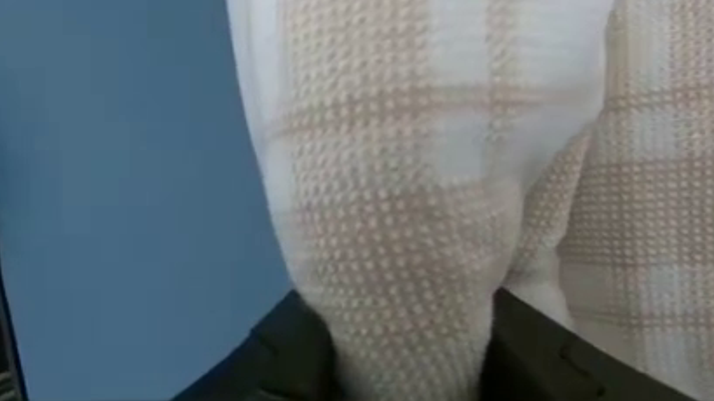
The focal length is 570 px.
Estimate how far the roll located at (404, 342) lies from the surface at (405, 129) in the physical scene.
Around 30 millimetres.
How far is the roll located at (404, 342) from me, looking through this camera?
Around 80 millimetres.
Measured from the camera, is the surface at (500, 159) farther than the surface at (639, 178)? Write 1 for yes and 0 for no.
0
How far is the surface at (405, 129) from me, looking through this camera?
Around 79 millimetres.
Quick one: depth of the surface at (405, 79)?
Around 79 millimetres.
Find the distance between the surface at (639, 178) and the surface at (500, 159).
Around 38 millimetres.
